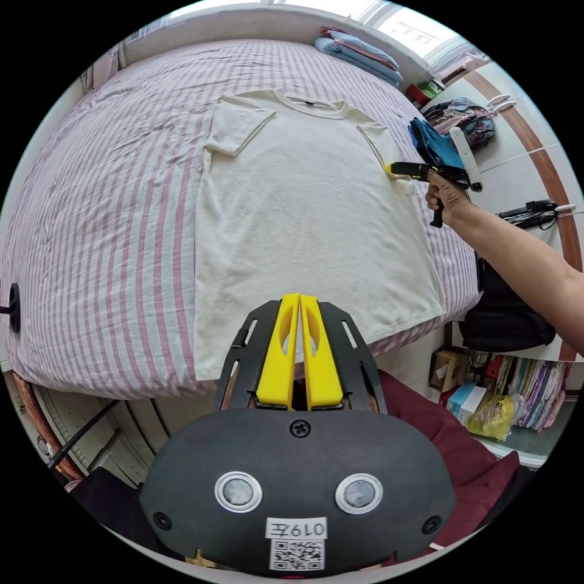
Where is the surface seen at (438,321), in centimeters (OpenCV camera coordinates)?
(40.8, 7.2, 38.1)

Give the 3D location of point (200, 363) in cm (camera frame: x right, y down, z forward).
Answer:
(-14.1, 10.1, 22.3)

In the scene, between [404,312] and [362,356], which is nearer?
[362,356]

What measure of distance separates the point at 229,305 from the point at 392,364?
1360 mm

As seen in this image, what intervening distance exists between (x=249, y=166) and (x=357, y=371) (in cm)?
34.6

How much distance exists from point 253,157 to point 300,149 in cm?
10.5

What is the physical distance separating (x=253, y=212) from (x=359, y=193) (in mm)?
234

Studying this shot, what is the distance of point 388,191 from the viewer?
1.131 feet

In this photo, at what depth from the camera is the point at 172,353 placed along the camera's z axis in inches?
8.78

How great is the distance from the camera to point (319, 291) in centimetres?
28.1

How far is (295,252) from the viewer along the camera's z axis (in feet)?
0.90

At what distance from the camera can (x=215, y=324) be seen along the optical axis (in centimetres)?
23.6

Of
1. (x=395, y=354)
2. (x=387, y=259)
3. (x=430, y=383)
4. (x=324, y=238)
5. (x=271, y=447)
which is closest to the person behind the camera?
(x=271, y=447)

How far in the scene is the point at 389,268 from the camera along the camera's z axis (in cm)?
32.6

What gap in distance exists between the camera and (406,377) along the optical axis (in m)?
1.20

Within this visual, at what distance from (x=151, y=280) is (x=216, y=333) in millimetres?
142

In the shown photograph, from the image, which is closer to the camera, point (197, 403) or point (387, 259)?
point (387, 259)

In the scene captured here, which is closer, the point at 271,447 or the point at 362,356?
the point at 271,447

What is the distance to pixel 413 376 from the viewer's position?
4.061ft

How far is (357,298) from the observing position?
29.8 cm

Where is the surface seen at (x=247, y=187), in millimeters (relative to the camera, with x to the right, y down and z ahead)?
(-80, -187, 256)

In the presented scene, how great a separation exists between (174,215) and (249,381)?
0.991 ft

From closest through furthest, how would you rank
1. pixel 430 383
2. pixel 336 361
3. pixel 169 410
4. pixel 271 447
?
pixel 271 447 < pixel 336 361 < pixel 169 410 < pixel 430 383
